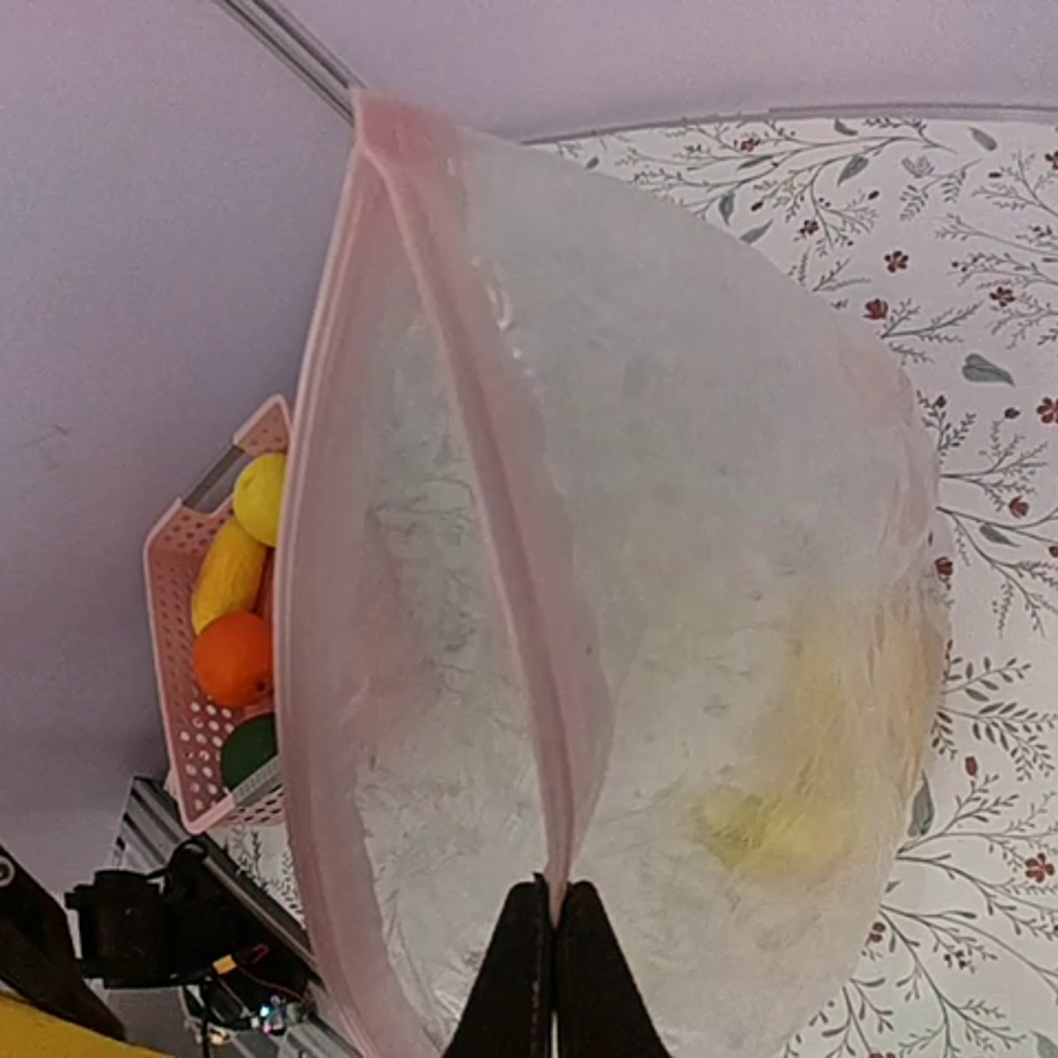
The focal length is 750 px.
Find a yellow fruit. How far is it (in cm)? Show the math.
Position in the image: (258, 494)
Endpoints: (253, 537), (262, 456)
Size in the image = sqrt((262 - 253)^2 + (537 - 456)^2) = 81 px
Actual size: about 6.6 cm
Depth = focal length * actual size / size in the image = 750 * 6.6 / 81 = 61.1 cm
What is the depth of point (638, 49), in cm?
52.5
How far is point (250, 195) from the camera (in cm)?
64.8
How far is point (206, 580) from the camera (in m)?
0.591
